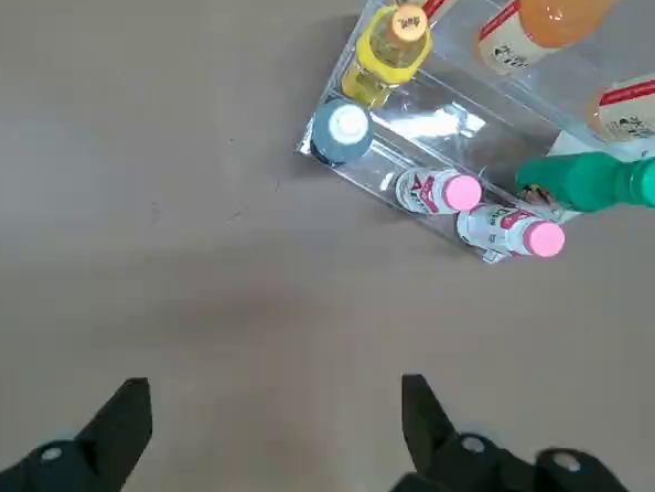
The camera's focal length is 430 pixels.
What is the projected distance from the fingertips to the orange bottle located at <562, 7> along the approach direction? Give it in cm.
18.2
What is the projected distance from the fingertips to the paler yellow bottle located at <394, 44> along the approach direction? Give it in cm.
21.7
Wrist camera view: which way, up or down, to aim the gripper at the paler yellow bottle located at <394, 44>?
up
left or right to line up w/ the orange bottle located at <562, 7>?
right
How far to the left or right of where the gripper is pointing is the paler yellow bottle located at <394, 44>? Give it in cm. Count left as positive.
-8.2
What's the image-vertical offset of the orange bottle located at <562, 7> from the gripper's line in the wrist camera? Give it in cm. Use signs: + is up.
+19.9
